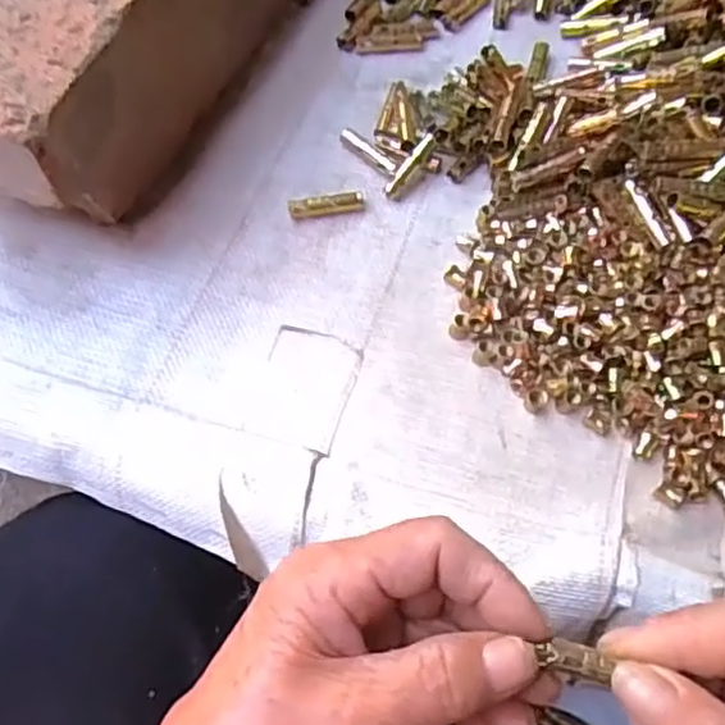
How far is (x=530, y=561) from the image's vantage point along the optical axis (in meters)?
0.306

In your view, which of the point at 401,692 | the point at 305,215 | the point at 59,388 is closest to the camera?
the point at 401,692

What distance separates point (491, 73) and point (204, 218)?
178 millimetres

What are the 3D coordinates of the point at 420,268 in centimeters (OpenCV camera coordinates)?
(3.0, -4.9, 38.5)

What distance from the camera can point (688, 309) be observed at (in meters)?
0.357

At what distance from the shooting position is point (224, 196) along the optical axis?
15.91 inches

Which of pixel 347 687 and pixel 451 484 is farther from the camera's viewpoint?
pixel 451 484

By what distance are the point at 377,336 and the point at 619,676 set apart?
19.5 centimetres

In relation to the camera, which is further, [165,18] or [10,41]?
[165,18]

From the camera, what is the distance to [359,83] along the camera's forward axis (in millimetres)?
449

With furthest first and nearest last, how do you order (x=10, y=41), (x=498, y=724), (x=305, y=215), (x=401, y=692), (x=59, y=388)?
1. (x=305, y=215)
2. (x=59, y=388)
3. (x=10, y=41)
4. (x=498, y=724)
5. (x=401, y=692)

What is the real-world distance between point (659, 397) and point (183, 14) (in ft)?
0.954

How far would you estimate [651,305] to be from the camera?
0.356 m

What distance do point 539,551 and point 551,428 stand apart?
0.060 m

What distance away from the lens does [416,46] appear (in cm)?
45.5

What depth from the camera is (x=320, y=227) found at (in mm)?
396

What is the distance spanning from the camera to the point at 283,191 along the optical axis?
40.6 centimetres

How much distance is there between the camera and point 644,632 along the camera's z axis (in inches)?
8.57

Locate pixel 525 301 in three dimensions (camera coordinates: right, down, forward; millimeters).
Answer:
(78, -29, 355)

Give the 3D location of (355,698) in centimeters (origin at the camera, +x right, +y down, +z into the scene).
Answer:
(-0.2, 9.2, 20.4)

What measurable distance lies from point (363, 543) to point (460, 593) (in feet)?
0.105

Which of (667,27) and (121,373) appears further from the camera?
(667,27)

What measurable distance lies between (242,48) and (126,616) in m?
0.323
